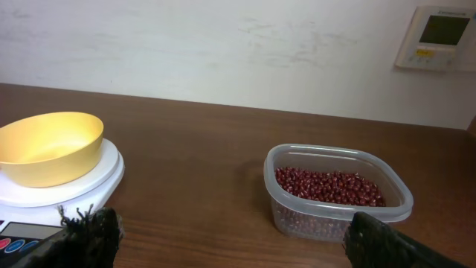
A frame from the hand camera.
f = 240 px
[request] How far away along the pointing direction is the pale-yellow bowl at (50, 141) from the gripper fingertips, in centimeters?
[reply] Roughly 22.7 cm ahead of the tips.
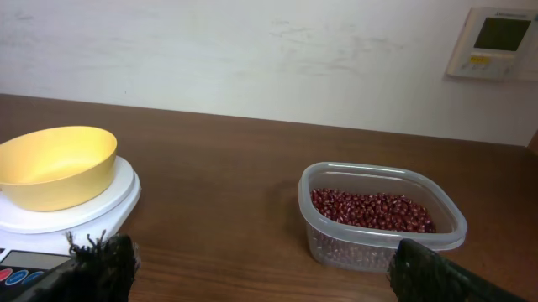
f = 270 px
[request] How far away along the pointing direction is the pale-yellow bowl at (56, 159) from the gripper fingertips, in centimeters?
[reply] Roughly 22.7 cm ahead of the tips.
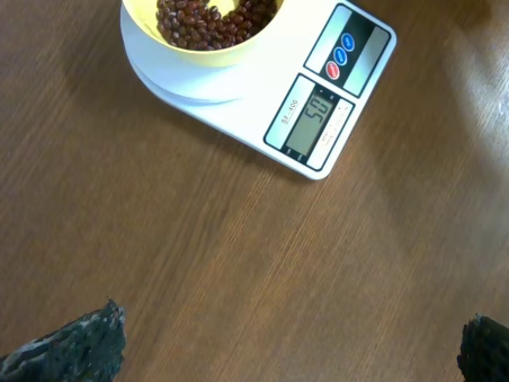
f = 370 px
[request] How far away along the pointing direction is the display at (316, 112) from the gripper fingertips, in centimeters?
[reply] Roughly 24.1 cm ahead of the tips.
